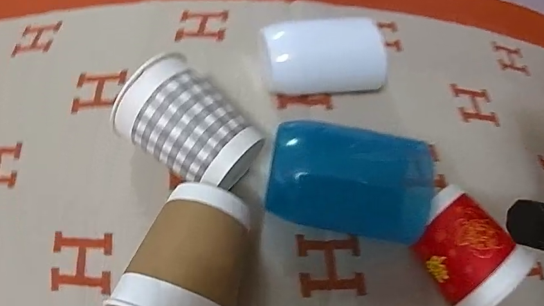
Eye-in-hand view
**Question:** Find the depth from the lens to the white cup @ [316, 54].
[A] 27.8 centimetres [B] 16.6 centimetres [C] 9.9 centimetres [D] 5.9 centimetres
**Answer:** A

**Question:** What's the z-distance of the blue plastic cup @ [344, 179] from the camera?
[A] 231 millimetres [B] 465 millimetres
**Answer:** A

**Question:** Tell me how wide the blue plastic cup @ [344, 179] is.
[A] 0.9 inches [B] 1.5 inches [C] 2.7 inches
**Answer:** C

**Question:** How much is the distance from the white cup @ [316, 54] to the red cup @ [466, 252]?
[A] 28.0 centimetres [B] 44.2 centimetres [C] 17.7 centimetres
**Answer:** C

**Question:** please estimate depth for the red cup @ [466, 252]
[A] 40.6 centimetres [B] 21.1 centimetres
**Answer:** B

